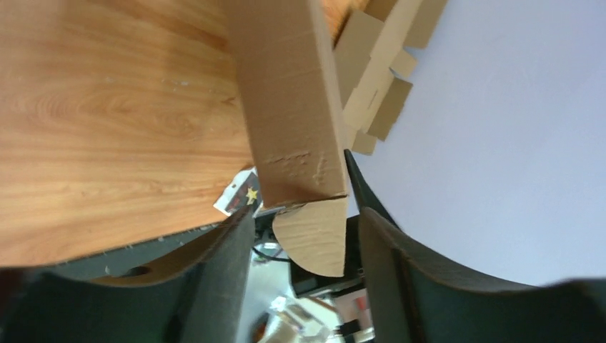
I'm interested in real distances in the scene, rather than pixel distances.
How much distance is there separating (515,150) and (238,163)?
0.662 m

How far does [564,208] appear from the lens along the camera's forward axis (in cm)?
69.8

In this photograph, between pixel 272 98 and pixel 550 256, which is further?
pixel 550 256

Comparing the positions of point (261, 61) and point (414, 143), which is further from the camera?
point (414, 143)

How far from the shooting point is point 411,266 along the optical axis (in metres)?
0.078

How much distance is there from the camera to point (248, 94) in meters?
0.198

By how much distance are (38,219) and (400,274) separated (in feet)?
1.119

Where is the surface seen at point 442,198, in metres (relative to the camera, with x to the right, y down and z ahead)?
(0.360, 0.064, 0.826)

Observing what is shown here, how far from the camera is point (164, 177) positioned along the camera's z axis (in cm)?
38.2

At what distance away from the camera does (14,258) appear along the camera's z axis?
0.927 ft

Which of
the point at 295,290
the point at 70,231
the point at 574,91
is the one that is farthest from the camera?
the point at 574,91

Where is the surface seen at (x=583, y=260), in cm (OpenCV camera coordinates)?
(62.0, 19.4, 68.8)

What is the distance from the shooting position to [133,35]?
0.275 metres

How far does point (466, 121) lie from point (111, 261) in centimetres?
80.5

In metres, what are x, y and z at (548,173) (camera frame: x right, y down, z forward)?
(0.557, -0.003, 0.709)

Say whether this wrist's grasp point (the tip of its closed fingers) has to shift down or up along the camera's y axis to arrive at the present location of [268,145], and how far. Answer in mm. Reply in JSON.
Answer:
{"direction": "up", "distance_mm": 37}

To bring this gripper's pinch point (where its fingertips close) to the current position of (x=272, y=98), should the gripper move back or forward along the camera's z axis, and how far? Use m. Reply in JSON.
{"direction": "forward", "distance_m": 0.047}

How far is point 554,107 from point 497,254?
1.219ft

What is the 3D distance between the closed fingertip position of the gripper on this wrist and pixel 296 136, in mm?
65

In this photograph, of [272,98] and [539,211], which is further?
[539,211]

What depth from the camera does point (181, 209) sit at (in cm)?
43.3

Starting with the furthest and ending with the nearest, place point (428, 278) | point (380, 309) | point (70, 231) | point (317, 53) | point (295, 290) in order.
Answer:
1. point (70, 231)
2. point (295, 290)
3. point (317, 53)
4. point (380, 309)
5. point (428, 278)

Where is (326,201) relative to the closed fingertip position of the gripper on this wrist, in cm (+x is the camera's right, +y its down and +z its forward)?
(1.3, 0.0, 5.4)

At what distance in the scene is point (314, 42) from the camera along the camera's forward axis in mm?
189

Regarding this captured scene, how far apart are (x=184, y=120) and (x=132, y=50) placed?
0.100 m

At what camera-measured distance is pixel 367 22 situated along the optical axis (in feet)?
1.726

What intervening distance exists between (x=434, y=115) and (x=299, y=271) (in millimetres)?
699
